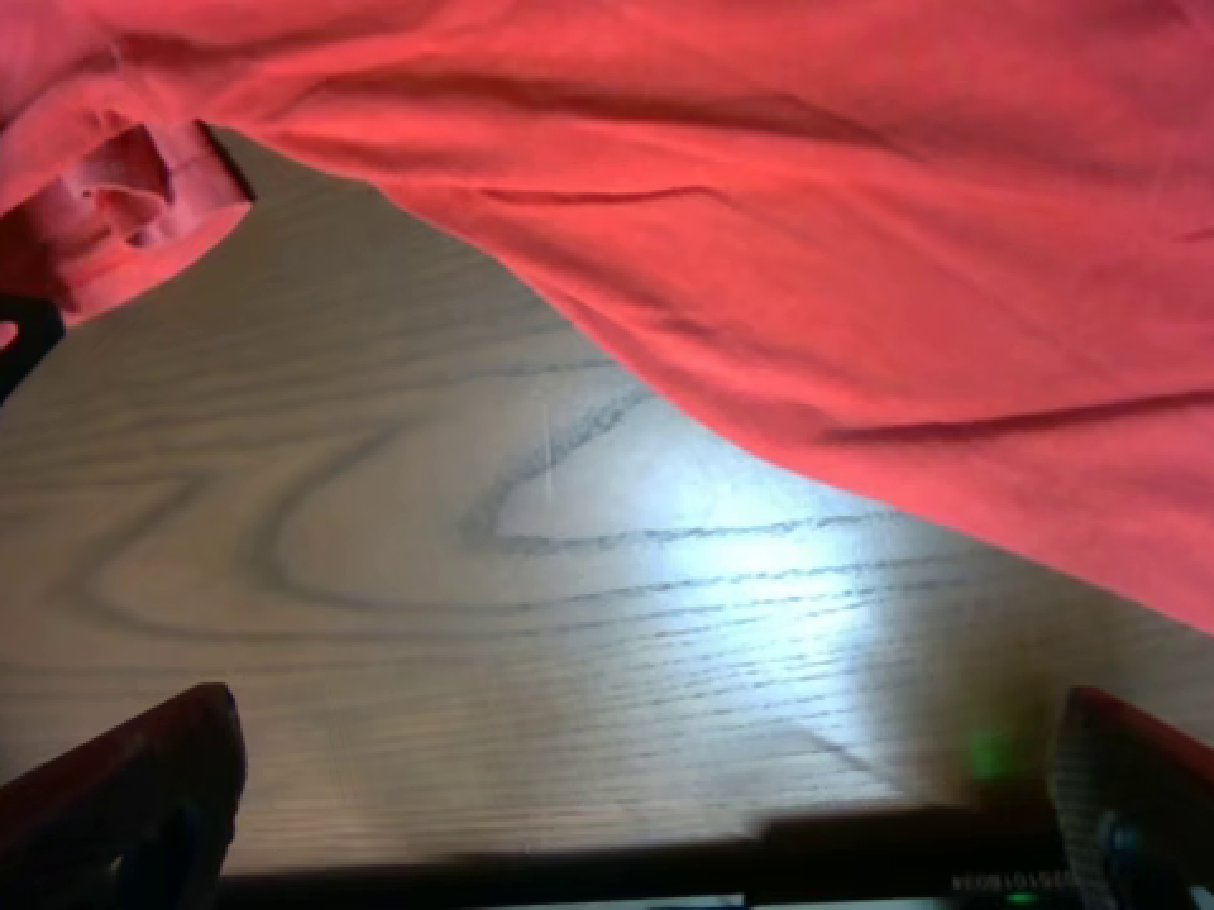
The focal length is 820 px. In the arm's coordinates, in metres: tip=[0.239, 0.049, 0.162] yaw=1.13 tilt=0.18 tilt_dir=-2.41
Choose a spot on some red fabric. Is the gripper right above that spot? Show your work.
Red fabric: at (1012, 248)
Spot straight below the gripper: (741, 369)
Offset right in the picture ~ 0.074 m
Offset up in the picture ~ 0.039 m
Picture right, in the arm's axes = (cos(yaw), sin(yaw)) = (cos(1.13), sin(1.13)) = (0.427, 0.904)
Picture up, in the arm's axes = (-sin(yaw), cos(yaw)) = (-0.904, 0.427)
Move = offset right * picture right + offset up * picture up = 0.074 * (0.427, 0.904) + 0.039 * (-0.904, 0.427) = (-0.004, 0.084) m
Goal = tip + move = (0.239, 0.049) + (-0.004, 0.084) = (0.235, 0.133) m
Length of the move = sqrt((-0.004)**2 + 0.084**2) = 0.084 m
Lined up (within 0.02 m)? 0.084 >= 0.02, so no
